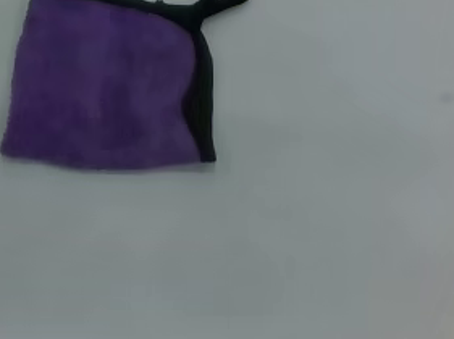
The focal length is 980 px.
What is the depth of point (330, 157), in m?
0.54
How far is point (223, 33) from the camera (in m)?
0.59
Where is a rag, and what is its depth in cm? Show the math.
Position in the image: (110, 81)
Edges: (17, 52), (211, 83)
Apparent size = √((211 - 17)² + (83 - 52)²) = 196 px
Physical size ≈ 11.5 cm
Distance = focal length · physical size / apparent size = 980 · 11.5 / 196 = 57.5 cm
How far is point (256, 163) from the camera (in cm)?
54.1
